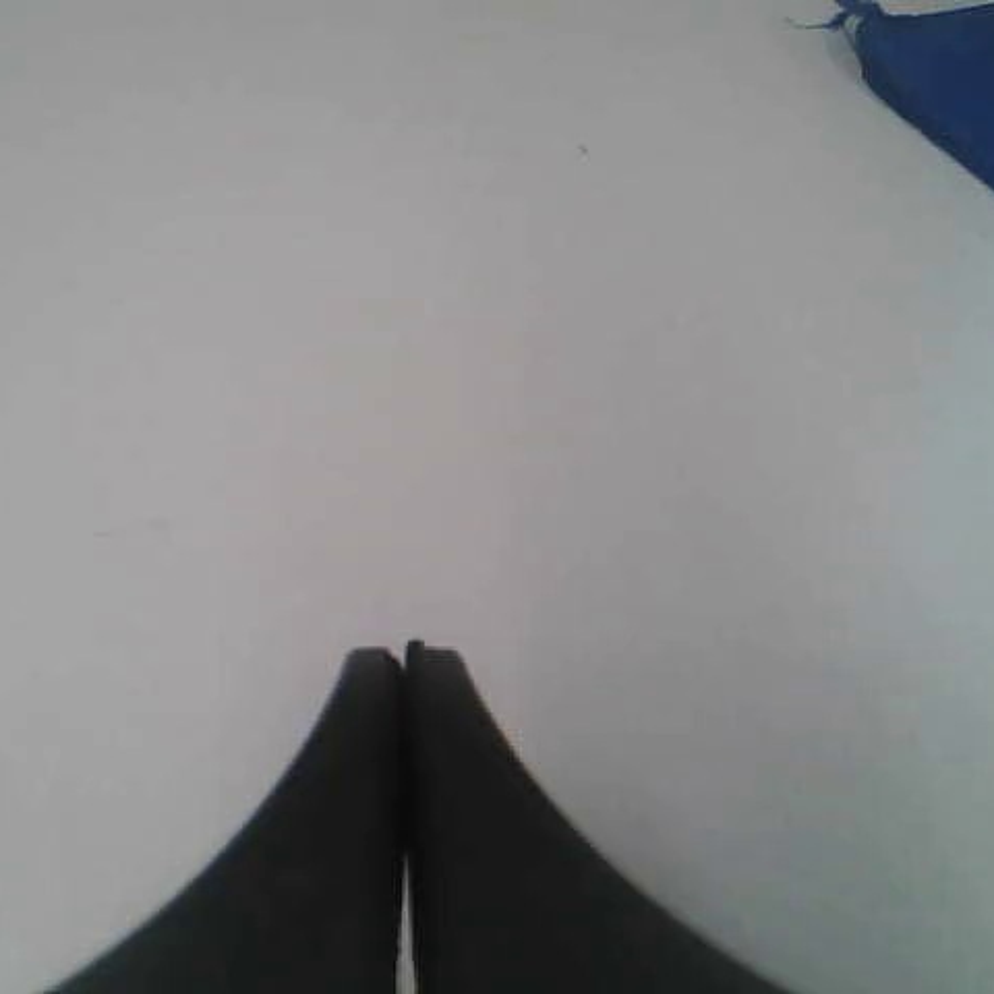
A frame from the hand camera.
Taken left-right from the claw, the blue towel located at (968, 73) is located 22.8 centimeters right.
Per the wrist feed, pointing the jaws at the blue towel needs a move up.
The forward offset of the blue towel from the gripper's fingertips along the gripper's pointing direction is 33.3 centimeters.
